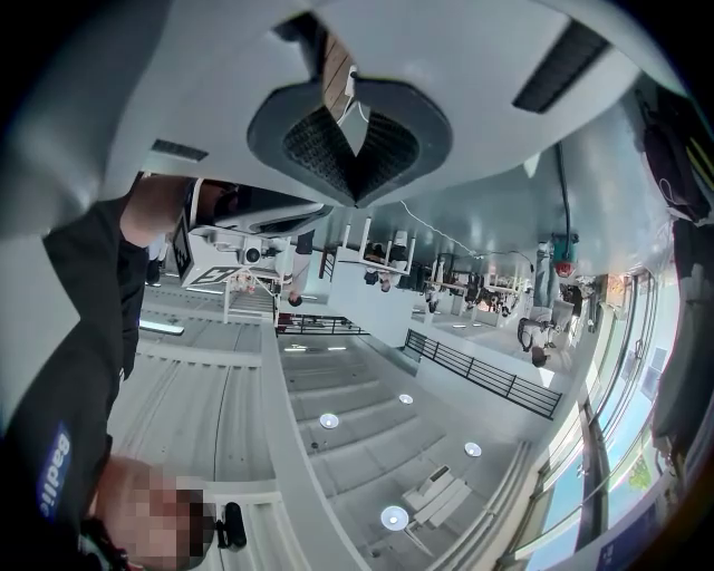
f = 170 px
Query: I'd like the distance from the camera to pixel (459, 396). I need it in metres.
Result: 5.04 m.
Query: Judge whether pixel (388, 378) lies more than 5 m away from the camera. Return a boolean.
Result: True
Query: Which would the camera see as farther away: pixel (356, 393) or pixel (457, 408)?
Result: Pixel (356, 393).
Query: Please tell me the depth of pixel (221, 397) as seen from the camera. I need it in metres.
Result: 1.48 m.
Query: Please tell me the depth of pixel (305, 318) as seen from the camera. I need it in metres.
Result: 6.99 m.
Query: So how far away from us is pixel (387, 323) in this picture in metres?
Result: 6.63 m.
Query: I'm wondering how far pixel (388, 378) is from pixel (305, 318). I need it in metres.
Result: 5.14 m.
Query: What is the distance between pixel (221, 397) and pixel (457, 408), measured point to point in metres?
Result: 7.11 m.
